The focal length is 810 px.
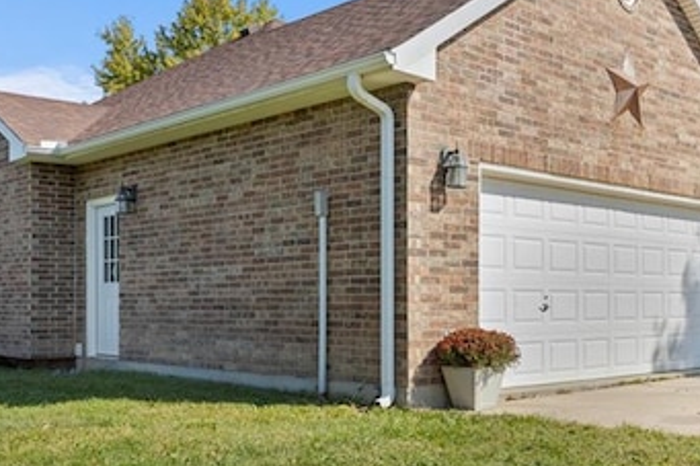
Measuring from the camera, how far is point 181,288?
1035cm

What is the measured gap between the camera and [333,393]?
8006 mm

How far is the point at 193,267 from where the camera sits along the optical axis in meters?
10.1

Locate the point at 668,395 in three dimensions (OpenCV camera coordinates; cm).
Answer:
(337, 171, 820)

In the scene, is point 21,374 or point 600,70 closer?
point 600,70

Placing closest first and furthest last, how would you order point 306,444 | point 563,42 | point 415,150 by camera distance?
point 306,444
point 415,150
point 563,42

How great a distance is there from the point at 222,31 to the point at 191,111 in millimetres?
21147

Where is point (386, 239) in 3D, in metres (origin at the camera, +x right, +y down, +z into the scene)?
(0.35, 0.06, 7.52)

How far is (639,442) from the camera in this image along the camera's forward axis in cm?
545

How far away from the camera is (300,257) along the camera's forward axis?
861 centimetres

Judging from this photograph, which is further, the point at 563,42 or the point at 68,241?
the point at 68,241

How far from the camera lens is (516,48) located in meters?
8.56

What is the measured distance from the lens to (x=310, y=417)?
22.2 feet

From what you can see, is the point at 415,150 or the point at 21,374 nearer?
the point at 415,150

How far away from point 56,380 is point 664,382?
7.49 meters

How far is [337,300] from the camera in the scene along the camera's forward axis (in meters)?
8.10

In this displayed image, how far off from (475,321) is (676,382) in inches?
126

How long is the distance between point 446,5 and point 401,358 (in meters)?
3.61

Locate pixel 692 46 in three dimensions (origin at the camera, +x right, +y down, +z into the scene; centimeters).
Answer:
(464, -252, 1074)

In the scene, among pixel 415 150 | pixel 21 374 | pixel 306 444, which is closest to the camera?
pixel 306 444

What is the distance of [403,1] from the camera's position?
391 inches

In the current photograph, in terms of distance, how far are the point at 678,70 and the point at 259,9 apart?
71.4 ft

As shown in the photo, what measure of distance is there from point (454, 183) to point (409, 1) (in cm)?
304
